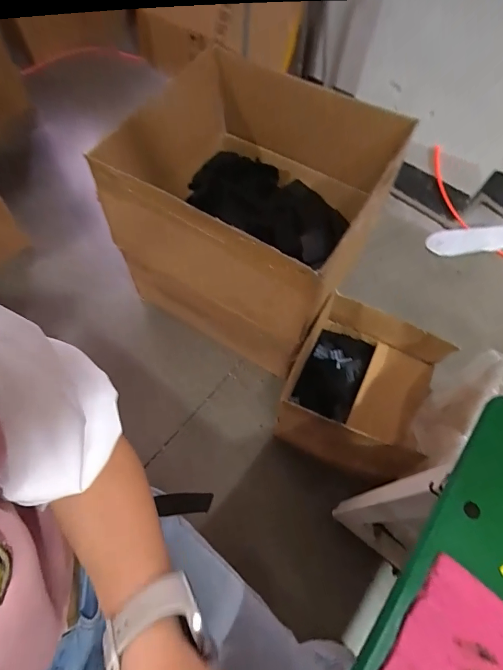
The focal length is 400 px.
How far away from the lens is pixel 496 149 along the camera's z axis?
1183 mm

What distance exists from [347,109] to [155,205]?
0.61m

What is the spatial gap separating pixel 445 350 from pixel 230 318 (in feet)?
1.74

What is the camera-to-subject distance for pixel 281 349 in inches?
39.35

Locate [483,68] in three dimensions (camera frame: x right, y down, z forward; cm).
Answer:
(58.1, -66.7, 99.1)

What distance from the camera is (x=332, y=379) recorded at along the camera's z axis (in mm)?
1025

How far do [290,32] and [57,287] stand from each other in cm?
116.2

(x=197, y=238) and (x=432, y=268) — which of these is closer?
(x=197, y=238)

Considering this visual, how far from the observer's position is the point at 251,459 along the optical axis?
1097 mm

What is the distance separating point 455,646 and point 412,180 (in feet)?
4.35

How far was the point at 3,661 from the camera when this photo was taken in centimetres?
24.1

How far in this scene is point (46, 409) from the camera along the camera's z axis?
0.24 metres

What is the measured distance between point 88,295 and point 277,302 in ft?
3.26

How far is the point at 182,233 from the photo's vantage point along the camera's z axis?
832 millimetres

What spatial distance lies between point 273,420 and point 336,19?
1.22 m

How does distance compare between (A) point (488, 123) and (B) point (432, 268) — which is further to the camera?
(B) point (432, 268)

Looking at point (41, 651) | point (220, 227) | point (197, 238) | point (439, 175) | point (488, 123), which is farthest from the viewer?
point (439, 175)

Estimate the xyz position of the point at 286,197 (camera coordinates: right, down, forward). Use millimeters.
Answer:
(107, -421, 1217)

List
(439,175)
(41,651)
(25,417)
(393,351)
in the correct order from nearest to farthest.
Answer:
(25,417)
(41,651)
(393,351)
(439,175)

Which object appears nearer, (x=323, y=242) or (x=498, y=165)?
(x=323, y=242)

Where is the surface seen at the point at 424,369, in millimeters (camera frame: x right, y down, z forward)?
(440, 87, 1007)

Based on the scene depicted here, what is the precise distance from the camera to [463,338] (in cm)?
140.6

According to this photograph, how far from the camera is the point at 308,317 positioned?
824 millimetres
